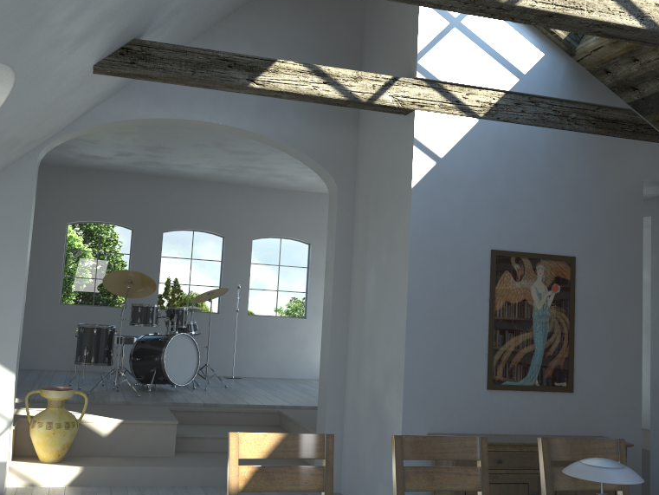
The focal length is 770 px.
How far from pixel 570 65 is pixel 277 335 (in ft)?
22.7

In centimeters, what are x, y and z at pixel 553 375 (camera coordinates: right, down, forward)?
(171, 98, 598)

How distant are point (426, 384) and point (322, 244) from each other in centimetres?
671

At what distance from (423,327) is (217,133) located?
12.6 ft

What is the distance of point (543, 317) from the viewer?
5986 mm

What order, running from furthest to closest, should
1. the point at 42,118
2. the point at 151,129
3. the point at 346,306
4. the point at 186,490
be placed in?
1. the point at 151,129
2. the point at 346,306
3. the point at 186,490
4. the point at 42,118

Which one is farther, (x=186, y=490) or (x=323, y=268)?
(x=323, y=268)

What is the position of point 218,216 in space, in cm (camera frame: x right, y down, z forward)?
(-171, -48, 1176)

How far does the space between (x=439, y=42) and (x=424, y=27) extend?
0.53ft

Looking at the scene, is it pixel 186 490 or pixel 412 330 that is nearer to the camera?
pixel 412 330

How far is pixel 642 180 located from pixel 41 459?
5.47 m

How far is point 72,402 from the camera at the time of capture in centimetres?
779

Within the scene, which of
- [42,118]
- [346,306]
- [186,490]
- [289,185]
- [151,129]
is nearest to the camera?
[42,118]

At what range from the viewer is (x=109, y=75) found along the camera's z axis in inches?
223

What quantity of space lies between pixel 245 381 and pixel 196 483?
14.5ft

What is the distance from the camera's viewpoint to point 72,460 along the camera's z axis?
21.5 feet

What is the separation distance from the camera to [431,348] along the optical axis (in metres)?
5.69

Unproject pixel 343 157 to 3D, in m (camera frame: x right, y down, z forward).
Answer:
(0.12, -0.82, 6.94)

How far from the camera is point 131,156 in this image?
10.1 metres

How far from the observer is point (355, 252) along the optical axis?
22.4ft

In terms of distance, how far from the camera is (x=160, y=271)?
11.5 m

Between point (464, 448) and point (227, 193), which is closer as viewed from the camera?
point (464, 448)

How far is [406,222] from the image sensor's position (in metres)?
5.78
